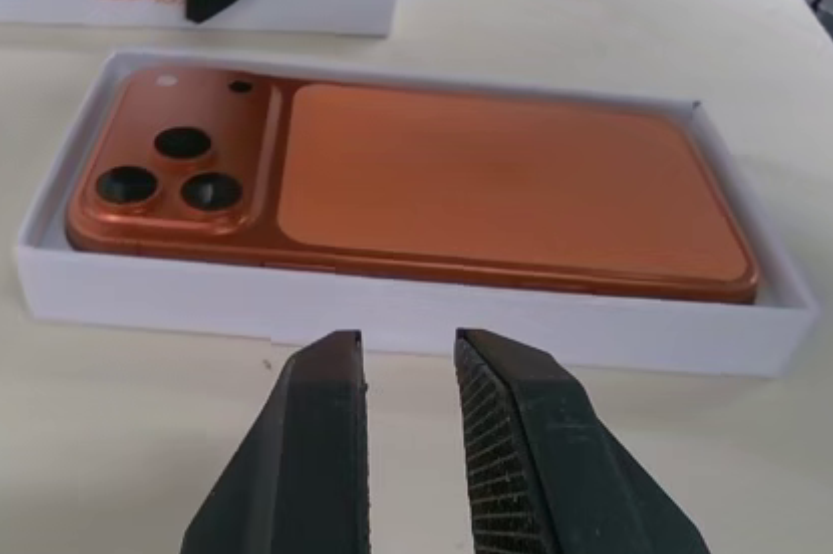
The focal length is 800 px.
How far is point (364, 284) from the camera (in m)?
0.172
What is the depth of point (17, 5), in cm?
27.8
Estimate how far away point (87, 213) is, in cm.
18.0
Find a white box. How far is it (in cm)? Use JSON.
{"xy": [79, 288], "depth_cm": 17.5}
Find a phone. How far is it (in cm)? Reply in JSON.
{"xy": [217, 163], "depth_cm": 19.4}
